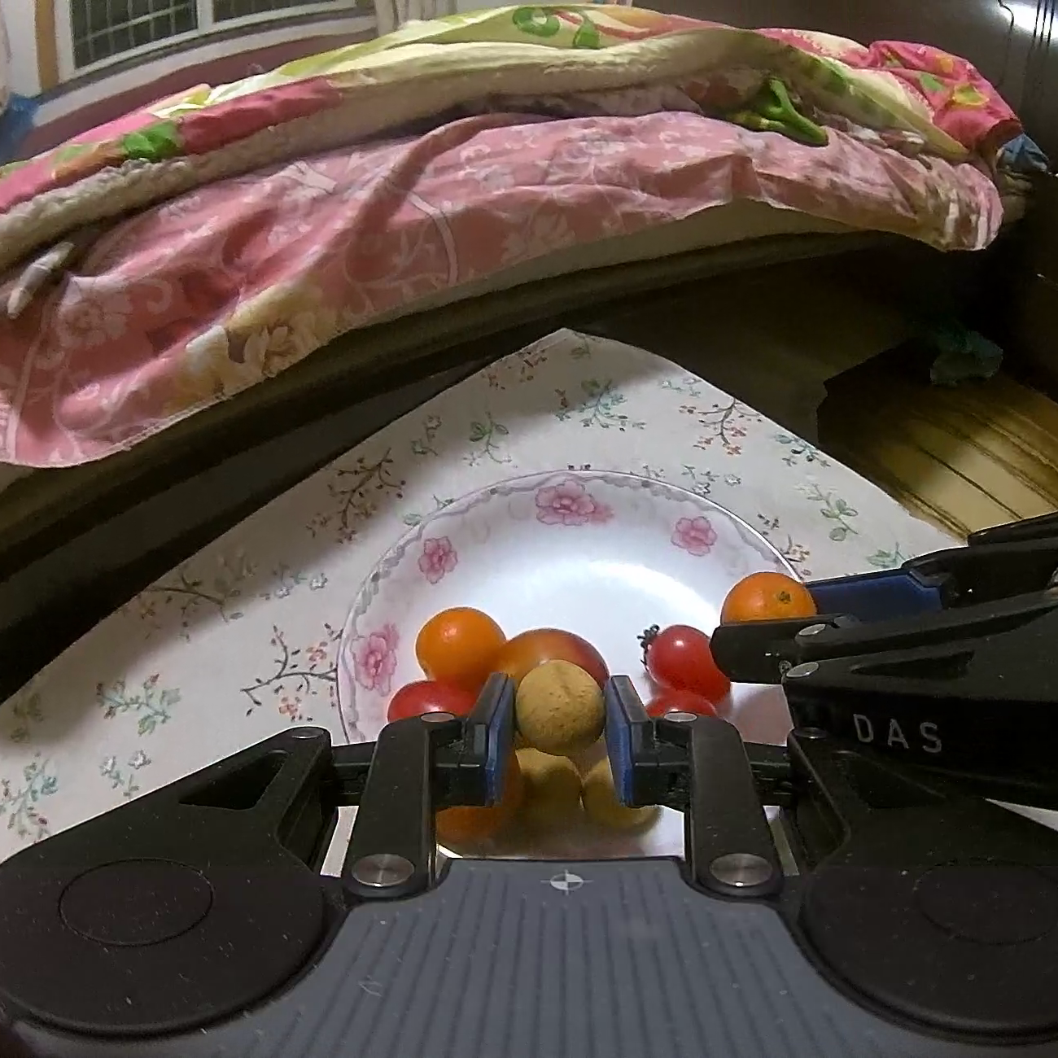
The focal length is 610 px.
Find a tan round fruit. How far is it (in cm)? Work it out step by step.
Pixel: (560, 699)
Edge pixels: (559, 660), (559, 754)
Span in pixels = 754 - 660 = 94 px
Physical span: about 2.4 cm
Depth = focal length * physical span / span in pixels = 610 * 2.4 / 94 = 15.6 cm
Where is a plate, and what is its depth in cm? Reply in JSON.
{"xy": [601, 556], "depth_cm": 27.6}
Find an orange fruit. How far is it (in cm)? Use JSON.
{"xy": [456, 648], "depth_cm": 21.5}
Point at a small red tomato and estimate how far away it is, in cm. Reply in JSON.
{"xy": [678, 655], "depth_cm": 21.8}
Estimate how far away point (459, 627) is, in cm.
22.1
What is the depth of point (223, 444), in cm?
26.6
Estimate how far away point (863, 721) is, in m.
0.095
